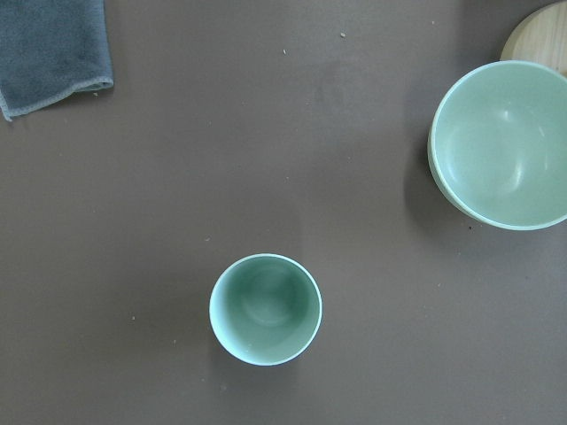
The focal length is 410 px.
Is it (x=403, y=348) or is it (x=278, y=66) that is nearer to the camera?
(x=403, y=348)

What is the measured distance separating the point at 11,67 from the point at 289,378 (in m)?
0.380

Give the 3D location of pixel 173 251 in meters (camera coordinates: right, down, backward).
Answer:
(-0.101, 0.036, -0.370)

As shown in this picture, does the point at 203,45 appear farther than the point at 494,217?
Yes

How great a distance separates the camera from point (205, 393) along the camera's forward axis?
358 millimetres

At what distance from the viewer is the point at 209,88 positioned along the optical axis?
1.255 feet

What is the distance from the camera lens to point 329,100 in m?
0.380

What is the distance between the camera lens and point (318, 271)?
367mm

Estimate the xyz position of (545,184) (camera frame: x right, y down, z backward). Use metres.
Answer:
(0.219, -0.022, -0.344)

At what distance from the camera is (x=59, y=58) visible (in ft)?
1.236

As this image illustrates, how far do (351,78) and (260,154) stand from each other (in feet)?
0.365

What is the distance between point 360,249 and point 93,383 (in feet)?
0.866

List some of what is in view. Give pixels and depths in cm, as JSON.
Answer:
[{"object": "green bowl", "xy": [500, 146], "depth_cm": 36.3}]

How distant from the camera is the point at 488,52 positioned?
382mm

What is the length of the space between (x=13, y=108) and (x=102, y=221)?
135mm

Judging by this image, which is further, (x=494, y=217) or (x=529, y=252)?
(x=529, y=252)

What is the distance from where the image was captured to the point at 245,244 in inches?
14.55

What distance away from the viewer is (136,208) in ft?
1.225
